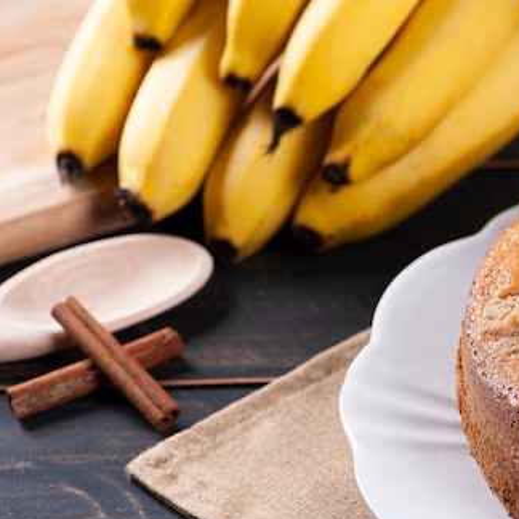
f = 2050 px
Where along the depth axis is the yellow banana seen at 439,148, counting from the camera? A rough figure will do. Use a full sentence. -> Relative to the camera, the yellow banana seen at 439,148 sits at a depth of 81 cm.
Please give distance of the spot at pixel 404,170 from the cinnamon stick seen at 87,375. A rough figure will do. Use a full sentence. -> distance from the spot at pixel 404,170 to the cinnamon stick seen at 87,375 is roughly 15 cm
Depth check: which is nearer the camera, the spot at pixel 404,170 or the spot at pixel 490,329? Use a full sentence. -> In the depth comparison of the spot at pixel 404,170 and the spot at pixel 490,329, the closer one is the spot at pixel 490,329.
